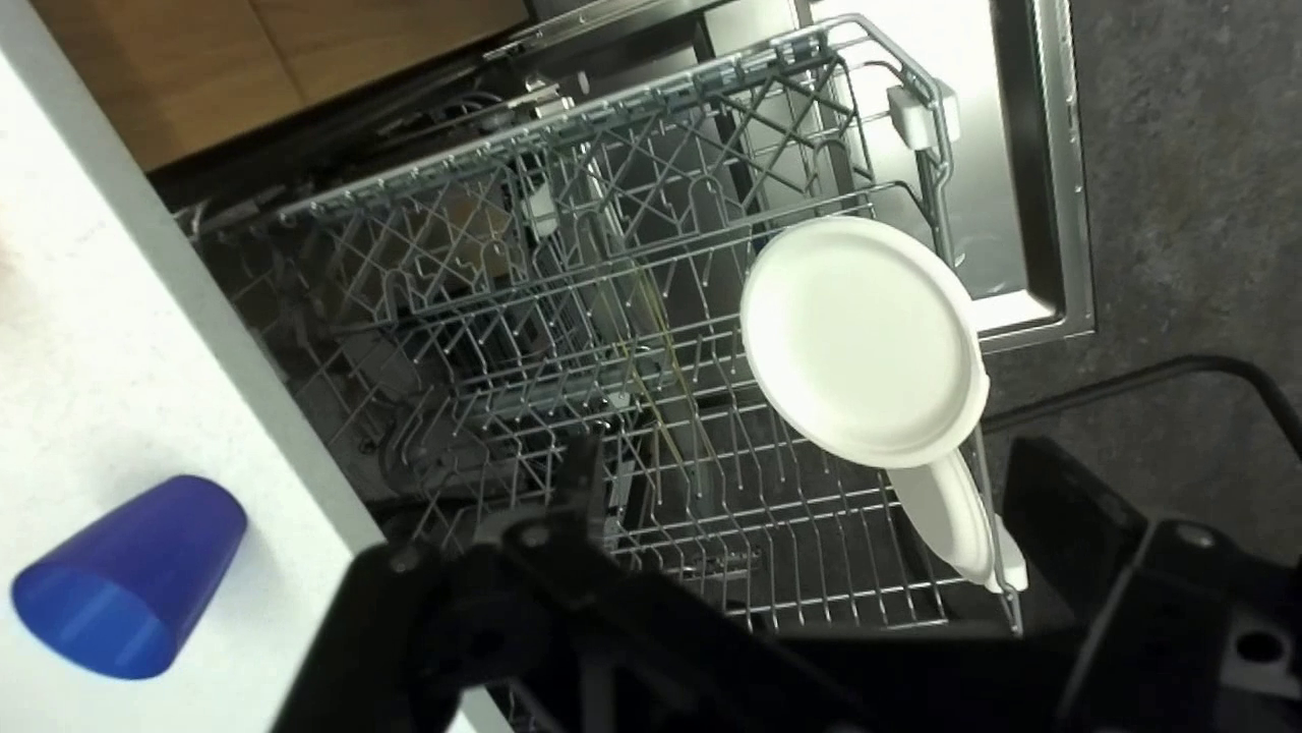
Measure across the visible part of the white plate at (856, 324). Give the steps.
True size ~ 17.5 cm
Edge pixels: (832, 217), (890, 468)
Size in pixels = sqrt((890 - 832)**2 + (468 - 217)**2) = 258 px
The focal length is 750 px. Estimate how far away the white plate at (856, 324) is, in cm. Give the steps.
Distance = focal length * true size / size in pixels = 750 * 17.5 / 258 = 50.9 cm
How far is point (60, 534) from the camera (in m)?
0.455
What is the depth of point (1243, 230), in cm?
109.8
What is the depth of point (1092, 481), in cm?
13.2
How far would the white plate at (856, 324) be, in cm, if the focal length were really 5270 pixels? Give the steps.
Distance = focal length * true size / size in pixels = 5270 * 17.5 / 258 = 357.5 cm
